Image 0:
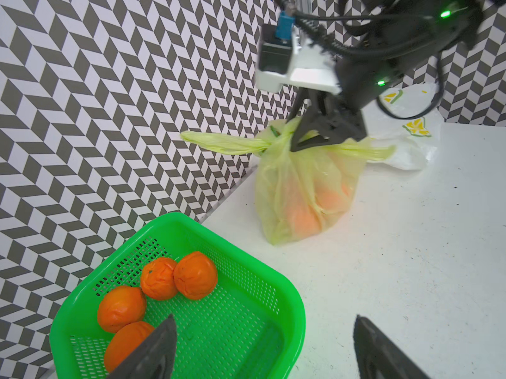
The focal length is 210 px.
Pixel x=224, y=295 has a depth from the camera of 382mm.
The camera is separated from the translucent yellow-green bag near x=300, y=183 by 349mm.
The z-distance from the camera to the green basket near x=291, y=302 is 256mm.
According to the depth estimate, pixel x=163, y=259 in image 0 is 388mm from the camera.
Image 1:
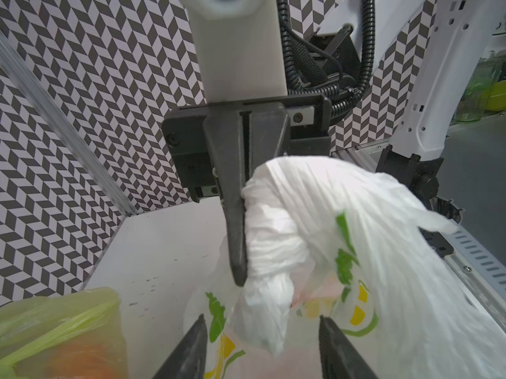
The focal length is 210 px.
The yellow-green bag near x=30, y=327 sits 250mm from the camera.
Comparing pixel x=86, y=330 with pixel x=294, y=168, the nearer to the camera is pixel x=294, y=168.
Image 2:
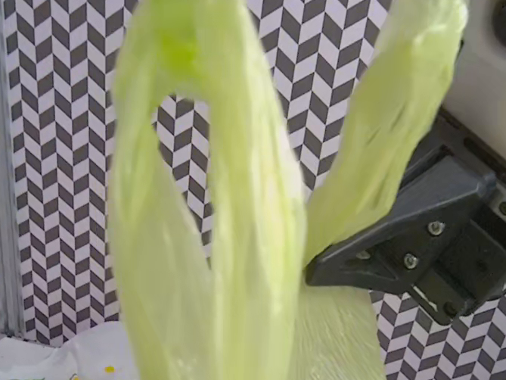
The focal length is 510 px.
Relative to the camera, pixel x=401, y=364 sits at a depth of 717mm.
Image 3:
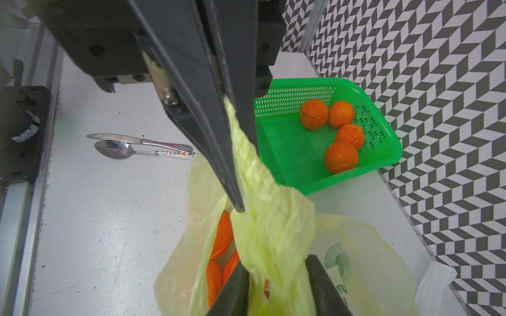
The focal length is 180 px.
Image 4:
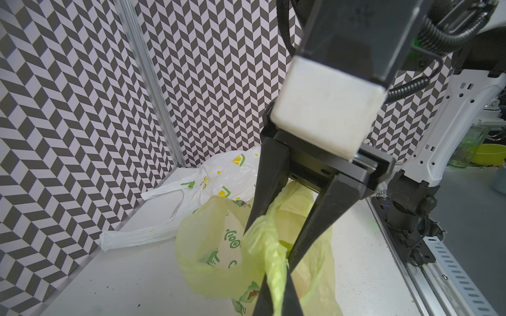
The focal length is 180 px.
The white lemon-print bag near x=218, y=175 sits 563mm from the camera.
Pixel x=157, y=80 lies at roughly 606mm from the camera.
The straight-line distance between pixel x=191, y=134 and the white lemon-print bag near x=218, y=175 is 254mm.
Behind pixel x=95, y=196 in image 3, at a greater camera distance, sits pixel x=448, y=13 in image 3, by 49mm.
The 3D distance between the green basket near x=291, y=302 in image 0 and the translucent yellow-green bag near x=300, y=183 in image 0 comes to 170mm.
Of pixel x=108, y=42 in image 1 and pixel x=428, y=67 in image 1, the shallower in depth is pixel x=428, y=67 in image 1.
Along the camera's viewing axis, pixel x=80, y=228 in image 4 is 414mm out.
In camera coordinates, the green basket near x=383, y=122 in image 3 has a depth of 460mm.
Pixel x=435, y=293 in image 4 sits 332mm from the camera.
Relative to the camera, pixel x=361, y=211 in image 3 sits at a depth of 449mm.
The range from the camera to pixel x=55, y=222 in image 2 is 745mm.
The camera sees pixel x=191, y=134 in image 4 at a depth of 705mm.
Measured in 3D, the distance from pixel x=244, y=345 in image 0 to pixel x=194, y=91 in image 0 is 484mm.
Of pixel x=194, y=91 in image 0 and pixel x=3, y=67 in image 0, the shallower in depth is pixel x=3, y=67 in image 0.
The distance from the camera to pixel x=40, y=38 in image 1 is 486mm.
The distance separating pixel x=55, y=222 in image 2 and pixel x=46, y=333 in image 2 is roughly 181mm.
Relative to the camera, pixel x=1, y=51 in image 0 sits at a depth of 294mm.
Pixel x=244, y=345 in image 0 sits 314mm from the camera.
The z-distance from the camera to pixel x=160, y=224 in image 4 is 468mm.
